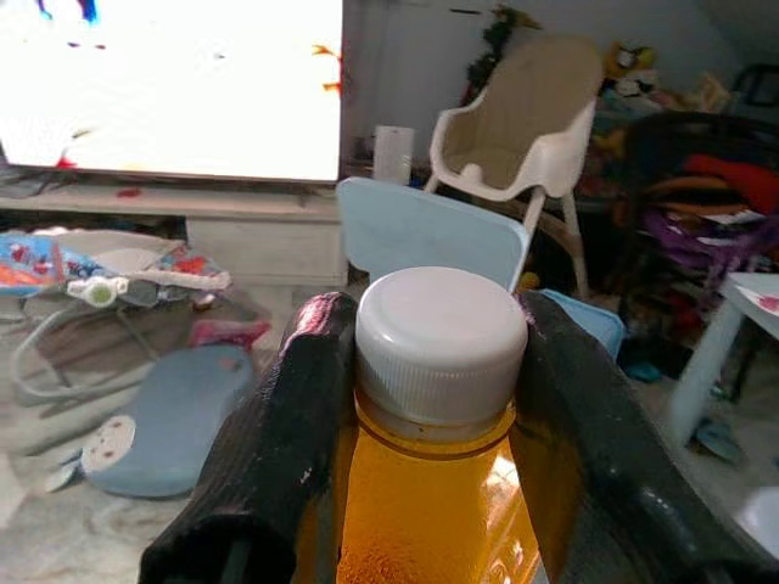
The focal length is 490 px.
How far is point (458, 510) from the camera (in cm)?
8.8
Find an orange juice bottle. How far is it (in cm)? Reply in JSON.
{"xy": [436, 511], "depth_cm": 8.8}
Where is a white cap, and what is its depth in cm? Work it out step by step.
Position in the image: (442, 333)
Endpoints: (358, 353), (522, 353)
Size in the image = 522 - 358 = 164 px
Actual size ≈ 2.5 cm
Depth = focal length * actual size / size in the image = 490 * 2.5 / 164 = 7.5 cm
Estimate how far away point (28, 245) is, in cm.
133.0
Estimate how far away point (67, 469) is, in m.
1.048
